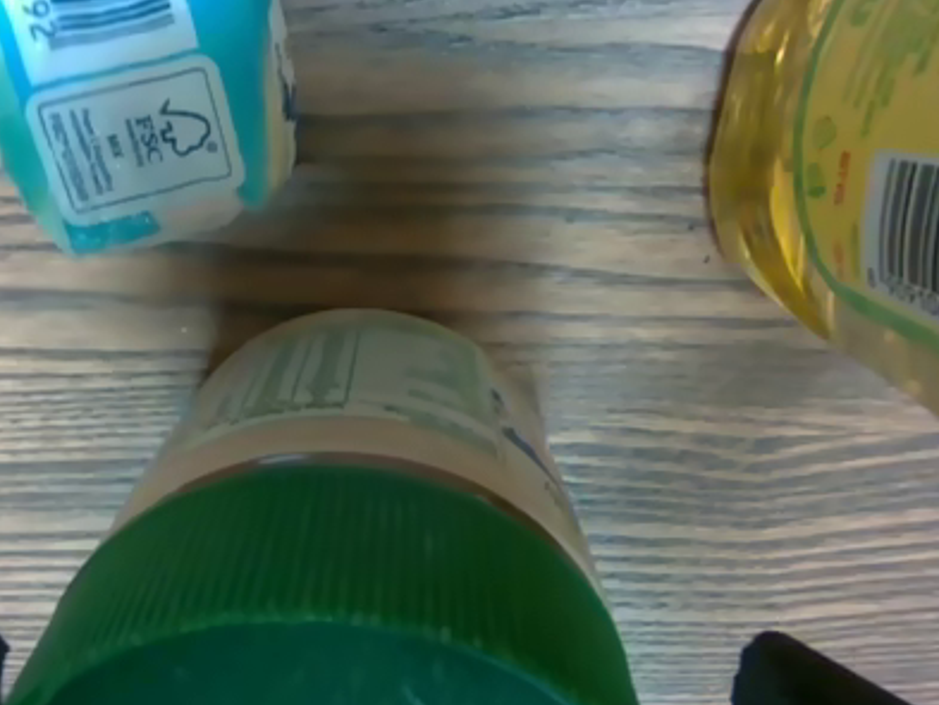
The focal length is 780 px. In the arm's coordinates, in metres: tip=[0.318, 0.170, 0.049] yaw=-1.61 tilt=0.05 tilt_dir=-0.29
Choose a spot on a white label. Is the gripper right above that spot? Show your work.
White label: pixel (134, 132)
Spot straight below the gripper: (387, 458)
Offset right in the picture ≈ -0.025 m
Offset up in the picture ≈ 0.062 m
Picture right, in the arm's axes = (cos(yaw), sin(yaw)) = (cos(-1.61), sin(-1.61)) = (-0.039, -0.999)
Picture up, in the arm's axes = (-sin(yaw), cos(yaw)) = (0.999, -0.039)
Move = offset right × picture right + offset up × picture up = -0.025 × (-0.039, -0.999) + 0.062 × (0.999, -0.039) = (0.063, 0.023) m
New position = tip + move = (0.318, 0.170) + (0.063, 0.023) = (0.381, 0.193) m
Distance to move = √(0.063² + 0.023²) = 0.067 m
Lined up (within 0.02 m)? 0.067 ≥ 0.02, so no
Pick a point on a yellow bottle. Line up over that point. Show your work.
Yellow bottle: pixel (935, 156)
Spot straight below the gripper: (387, 458)
Offset right in the picture ≈ 0.053 m
Offset up in the picture ≈ 0.061 m
Picture right, in the arm's axes = (cos(yaw), sin(yaw)) = (cos(-1.61), sin(-1.61)) = (-0.039, -0.999)
Picture up, in the arm's axes = (-sin(yaw), cos(yaw)) = (0.999, -0.039)
Move = offset right × picture right + offset up × picture up = 0.053 × (-0.039, -0.999) + 0.061 × (0.999, -0.039) = (0.059, -0.055) m
New position = tip + move = (0.318, 0.170) + (0.059, -0.055) = (0.377, 0.115) m
Distance to move = √(0.059² + (-0.055)²) = 0.081 m
Lined up already (within 0.02 m)? 0.081 ≥ 0.02, so no
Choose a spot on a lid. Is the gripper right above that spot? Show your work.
Lid: pixel (330, 648)
Spot straight below the gripper: (387, 458)
Offset right in the picture ≈ -0.005 m
Offset up in the picture ≈ 0.026 m (as if seen from straight overhead; perspective puts the point's pixel below the landing spot)
Picture right, in the arm's axes = (cos(yaw), sin(yaw)) = (cos(-1.61), sin(-1.61)) = (-0.039, -0.999)
Picture up, in the arm's axes = (-sin(yaw), cos(yaw)) = (0.999, -0.039)
Move = offset right × picture right + offset up × picture up = -0.005 × (-0.039, -0.999) + 0.026 × (0.999, -0.039) = (0.026, 0.004) m
New position = tip + move = (0.318, 0.170) + (0.026, 0.004) = (0.344, 0.174) m
Distance to move = √(0.026² + 0.004²) = 0.026 m
Lined up (within 0.02 m)? 0.026 ≥ 0.02, so no
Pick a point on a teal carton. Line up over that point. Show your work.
Teal carton: pixel (123, 44)
Spot straight below the gripper: (387, 458)
Offset right in the picture ≈ -0.026 m
Offset up in the picture ≈ 0.070 m
Picture right, in the arm's axes = (cos(yaw), sin(yaw)) = (cos(-1.61), sin(-1.61)) = (-0.039, -0.999)
Picture up, in the arm's axes = (-sin(yaw), cos(yaw)) = (0.999, -0.039)
Move = offset right × picture right + offset up × picture up = -0.026 × (-0.039, -0.999) + 0.070 × (0.999, -0.039) = (0.071, 0.023) m
New position = tip + move = (0.318, 0.170) + (0.071, 0.023) = (0.389, 0.193) m
Distance to move = √(0.071² + 0.023²) = 0.075 m
Lined up already (within 0.02 m)? 0.075 ≥ 0.02, so no
